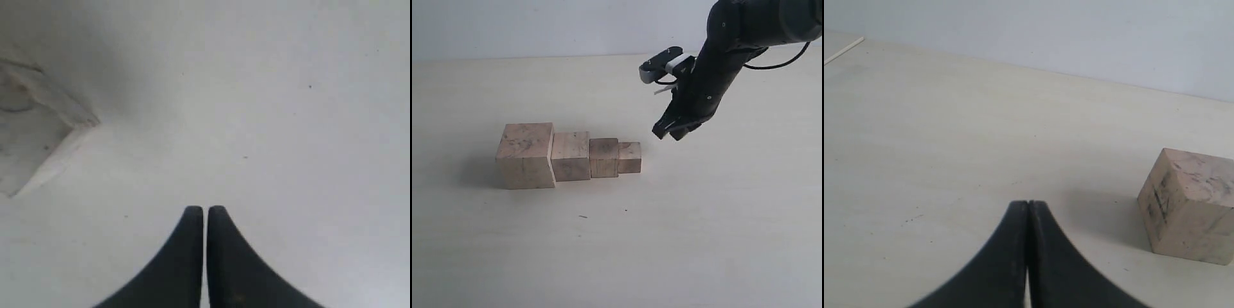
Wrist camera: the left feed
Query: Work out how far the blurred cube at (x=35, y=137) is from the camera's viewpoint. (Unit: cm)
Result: About 12.2cm.
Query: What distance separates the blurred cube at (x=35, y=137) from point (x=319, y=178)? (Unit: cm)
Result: roughly 13.6cm
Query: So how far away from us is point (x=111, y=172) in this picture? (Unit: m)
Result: Depth: 0.167m.
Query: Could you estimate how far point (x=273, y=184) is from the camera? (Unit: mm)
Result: 168mm, roughly.
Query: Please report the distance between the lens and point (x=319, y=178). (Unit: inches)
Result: Approximately 6.6in.
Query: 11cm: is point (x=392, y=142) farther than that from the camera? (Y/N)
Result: Y
